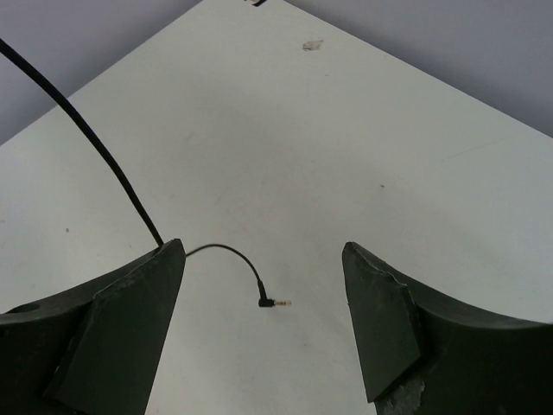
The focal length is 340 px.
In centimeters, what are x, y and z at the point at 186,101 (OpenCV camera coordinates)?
(-13.7, -16.9, 51.2)

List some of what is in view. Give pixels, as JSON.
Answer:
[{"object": "cable", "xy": [87, 130]}]

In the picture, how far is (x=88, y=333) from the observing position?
7.4 cm

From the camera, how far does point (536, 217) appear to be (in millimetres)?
330

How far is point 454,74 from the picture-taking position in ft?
1.387

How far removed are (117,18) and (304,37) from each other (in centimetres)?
33.6

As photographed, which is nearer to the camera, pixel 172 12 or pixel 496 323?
pixel 496 323

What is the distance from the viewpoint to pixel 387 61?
0.462 metres

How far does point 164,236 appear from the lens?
41.2 centimetres

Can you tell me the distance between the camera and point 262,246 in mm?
379

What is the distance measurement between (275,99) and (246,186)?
0.142 m

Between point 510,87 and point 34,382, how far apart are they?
0.472 m

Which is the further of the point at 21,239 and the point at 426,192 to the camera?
the point at 21,239

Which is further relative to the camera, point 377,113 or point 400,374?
point 377,113

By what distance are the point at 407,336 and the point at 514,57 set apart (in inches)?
15.58

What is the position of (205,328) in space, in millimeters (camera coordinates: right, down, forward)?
(-74, 121, 351)

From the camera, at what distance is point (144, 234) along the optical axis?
0.419 meters

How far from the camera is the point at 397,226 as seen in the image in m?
0.356
